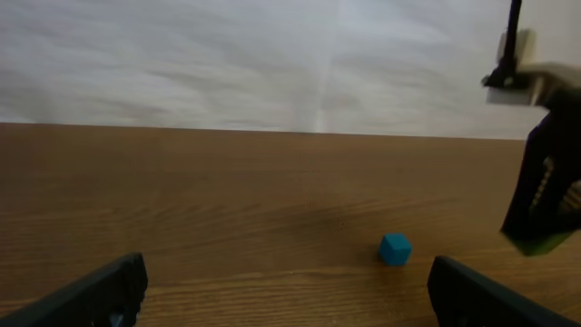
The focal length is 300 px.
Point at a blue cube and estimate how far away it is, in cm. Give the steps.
Location: (396, 245)
Edges: (379, 249), (411, 249)
Apparent size = 411 - 379 = 32 px
Physical size ~ 3.7 cm
Distance = focal length * physical size / apparent size = 300 * 3.7 / 32 = 34.7 cm
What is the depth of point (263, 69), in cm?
59.0
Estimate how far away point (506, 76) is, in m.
0.223
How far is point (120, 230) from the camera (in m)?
0.345
